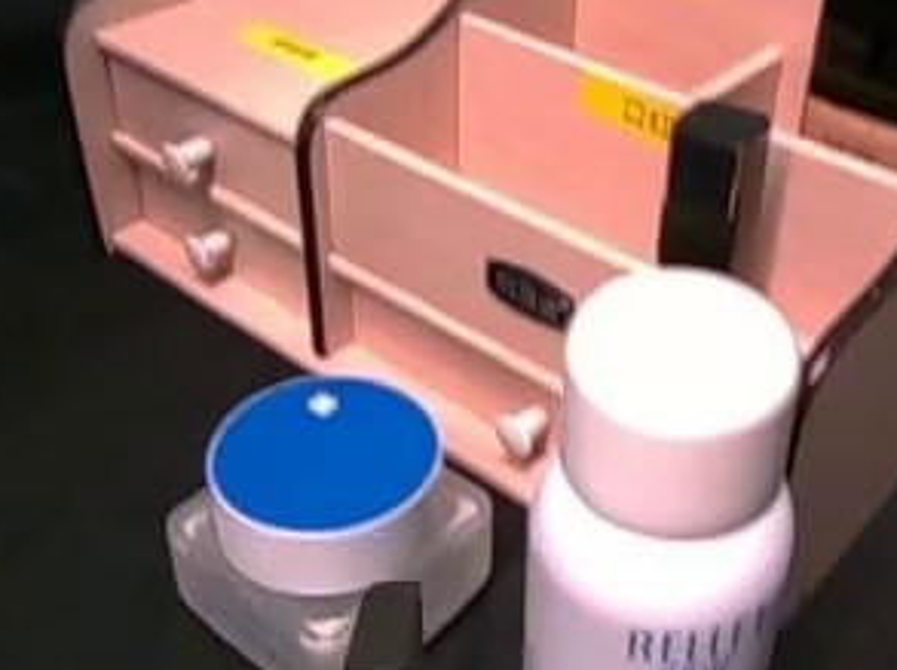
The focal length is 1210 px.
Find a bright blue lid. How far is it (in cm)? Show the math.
Position in the image: (322, 454)
Edges: (209, 455), (439, 455)
Span in pixels = 439 - 209 = 230 px
Physical span ≈ 5.2 cm
Depth = focal length × physical span / span in pixels = 1210 × 5.2 / 230 = 27.4 cm
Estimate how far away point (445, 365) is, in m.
0.35
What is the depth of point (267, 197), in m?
0.37
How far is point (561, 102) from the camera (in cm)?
35.4
